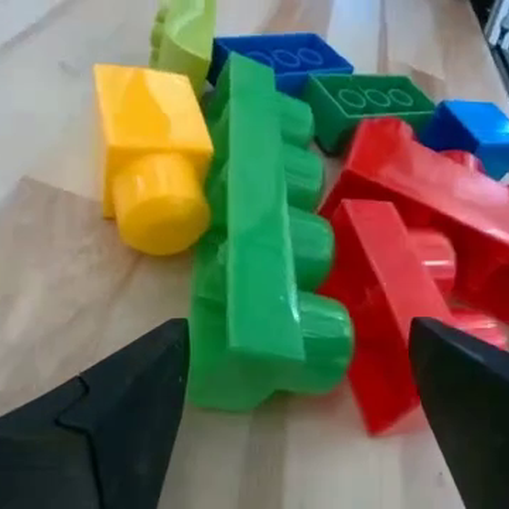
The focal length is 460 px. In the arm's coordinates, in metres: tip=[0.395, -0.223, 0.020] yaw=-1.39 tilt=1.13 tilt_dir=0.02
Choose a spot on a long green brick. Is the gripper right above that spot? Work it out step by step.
Long green brick: at (262, 262)
Where the gripper would land: (306, 338)
Offset right in the image ~ -0.014 m
Offset up in the image ~ 0.014 m
Image right, in the arm's axes = (cos(yaw), sin(yaw)) = (cos(-1.39), sin(-1.39)) = (0.180, -0.984)
Image up, in the arm's axes = (-sin(yaw), cos(yaw)) = (0.984, 0.180)
Move = offset right * image right + offset up * image up = -0.014 * (0.180, -0.984) + 0.014 * (0.984, 0.180) = (0.011, 0.016) m
New position = tip + move = (0.395, -0.223) + (0.011, 0.016) = (0.406, -0.207) m
Distance to move = sqrt(0.011**2 + 0.016**2) = 0.019 m
Lined up (within 0.02 m)? 0.019 < 0.02, so yes
